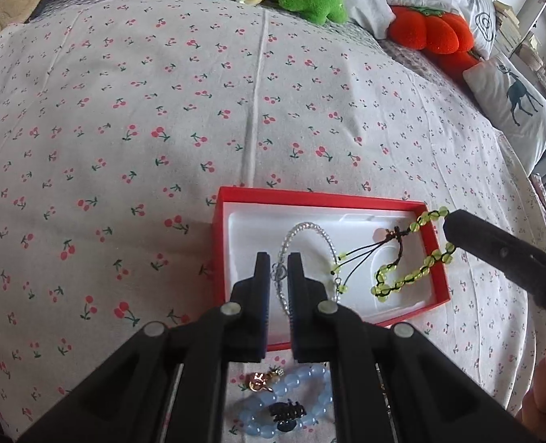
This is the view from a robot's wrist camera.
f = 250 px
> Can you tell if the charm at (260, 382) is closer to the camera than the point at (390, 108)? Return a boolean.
True
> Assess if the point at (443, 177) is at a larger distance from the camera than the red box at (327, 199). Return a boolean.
True
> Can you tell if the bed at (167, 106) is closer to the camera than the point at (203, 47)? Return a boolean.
True
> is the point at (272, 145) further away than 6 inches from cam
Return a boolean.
True
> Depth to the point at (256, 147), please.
0.218 metres
